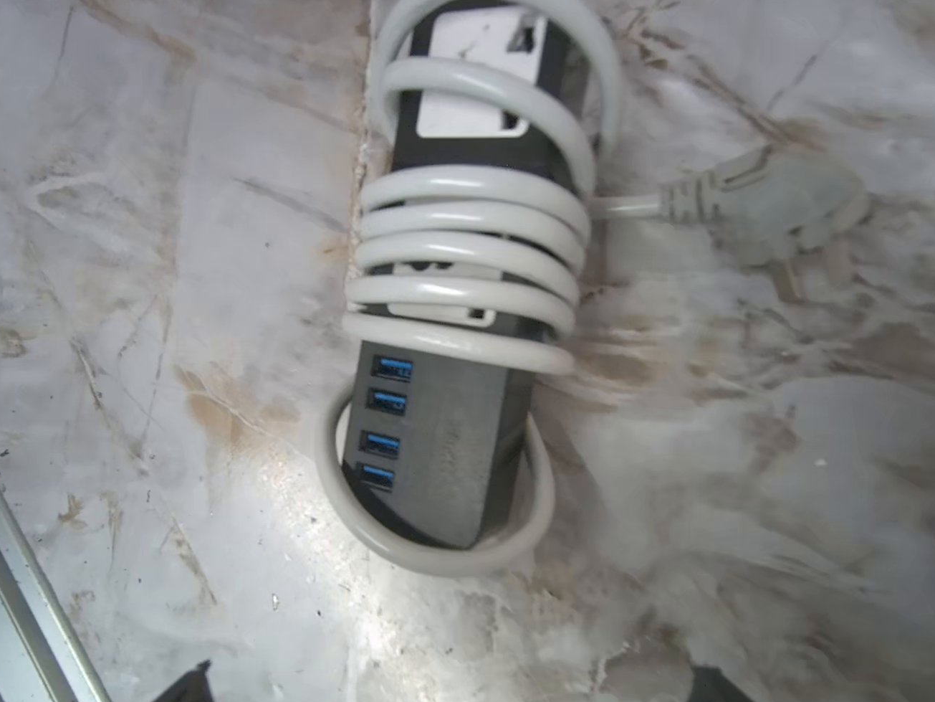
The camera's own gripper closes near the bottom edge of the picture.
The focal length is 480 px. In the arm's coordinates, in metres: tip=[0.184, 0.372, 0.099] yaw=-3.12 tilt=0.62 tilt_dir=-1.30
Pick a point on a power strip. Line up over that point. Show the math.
Power strip: pixel (435, 419)
Spot straight below the gripper: (493, 603)
Error right in the picture: about -0.012 m
Error up in the picture: about 0.056 m
Picture right, in the arm's axes = (cos(yaw), sin(yaw)) = (cos(-3.12), sin(-3.12)) = (-1.000, -0.022)
Picture up, in the arm's axes = (-sin(yaw), cos(yaw)) = (0.022, -1.000)
Move = error right * picture right + error up * picture up = -0.012 * (-1.000, -0.022) + 0.056 * (0.022, -1.000) = (0.013, -0.056) m
Target = tip + move = (0.184, 0.372) + (0.013, -0.056) = (0.197, 0.316) m
Length of the move = sqrt(0.013^2 + (-0.056)^2) = 0.057 m
Lined up already (within 0.02 m)? 0.057 >= 0.02, so no
